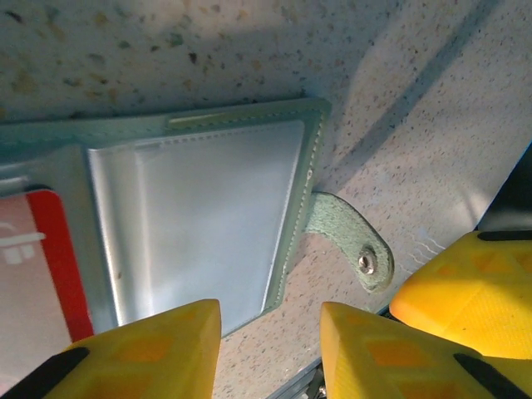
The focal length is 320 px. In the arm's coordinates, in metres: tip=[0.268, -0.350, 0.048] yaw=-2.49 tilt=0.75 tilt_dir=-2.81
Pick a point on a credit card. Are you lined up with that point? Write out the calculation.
Credit card: pixel (37, 275)
Going straight down, the gripper lands at: (216, 261)
Gap right in the picture ≈ -0.042 m
Gap up in the picture ≈ 0.032 m (measured parallel to the ground, though from here the point appears below the landing spot)
Picture right, in the arm's axes = (cos(yaw), sin(yaw)) = (cos(-2.49), sin(-2.49)) = (-0.795, -0.606)
Picture up, in the arm's axes = (-sin(yaw), cos(yaw)) = (0.606, -0.795)
Move = gap right × picture right + gap up × picture up = -0.042 × (-0.795, -0.606) + 0.032 × (0.606, -0.795) = (0.053, 0.000) m
New position = tip + move = (0.268, -0.350) + (0.053, 0.000) = (0.321, -0.350) m
Distance to move = √(0.053² + 0.000²) = 0.053 m
Lined up (within 0.02 m)? 0.053 ≥ 0.02, so no
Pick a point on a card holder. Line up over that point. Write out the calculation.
Card holder: pixel (200, 209)
Going straight down, the gripper lands at: (216, 261)
Gap right in the picture ≈ -0.002 m
Gap up in the picture ≈ 0.025 m
Picture right, in the arm's axes = (cos(yaw), sin(yaw)) = (cos(-2.49), sin(-2.49)) = (-0.795, -0.606)
Picture up, in the arm's axes = (-sin(yaw), cos(yaw)) = (0.606, -0.795)
Move = gap right × picture right + gap up × picture up = -0.002 × (-0.795, -0.606) + 0.025 × (0.606, -0.795) = (0.017, -0.019) m
New position = tip + move = (0.268, -0.350) + (0.017, -0.019) = (0.285, -0.369) m
Distance to move = √(0.017² + (-0.019)²) = 0.025 m
Already lined up (within 0.02 m)? 0.025 ≥ 0.02, so no
